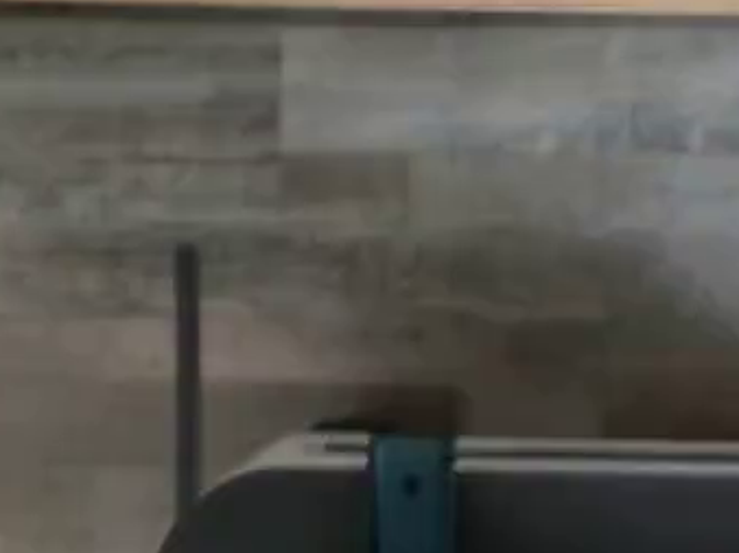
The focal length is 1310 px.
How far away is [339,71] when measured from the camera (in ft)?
3.230

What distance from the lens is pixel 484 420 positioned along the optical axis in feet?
3.235

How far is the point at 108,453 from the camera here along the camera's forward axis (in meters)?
1.035

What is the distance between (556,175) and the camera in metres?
0.963

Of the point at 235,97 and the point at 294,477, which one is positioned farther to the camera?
the point at 235,97

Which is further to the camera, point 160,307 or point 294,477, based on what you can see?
point 160,307

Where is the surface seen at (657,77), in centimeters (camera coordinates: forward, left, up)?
(94.5, -21.0, 14.5)

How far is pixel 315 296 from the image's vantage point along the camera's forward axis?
0.999 m

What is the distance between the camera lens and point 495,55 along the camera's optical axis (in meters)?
0.964

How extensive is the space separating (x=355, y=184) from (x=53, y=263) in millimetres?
241

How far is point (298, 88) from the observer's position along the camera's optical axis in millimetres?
990

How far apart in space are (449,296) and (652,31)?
0.246 metres

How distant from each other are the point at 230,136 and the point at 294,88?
0.061m

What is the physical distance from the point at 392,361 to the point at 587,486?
0.355 metres

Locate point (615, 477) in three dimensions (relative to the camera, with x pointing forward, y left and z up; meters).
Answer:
(0.651, -0.122, -0.100)

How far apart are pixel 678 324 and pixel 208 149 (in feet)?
1.232

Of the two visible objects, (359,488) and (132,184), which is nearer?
(359,488)

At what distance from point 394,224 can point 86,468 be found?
30.5 centimetres

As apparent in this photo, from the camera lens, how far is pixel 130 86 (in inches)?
39.81

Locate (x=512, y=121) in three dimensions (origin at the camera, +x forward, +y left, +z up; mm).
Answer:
(965, -106, 115)

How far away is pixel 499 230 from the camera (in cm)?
97.3
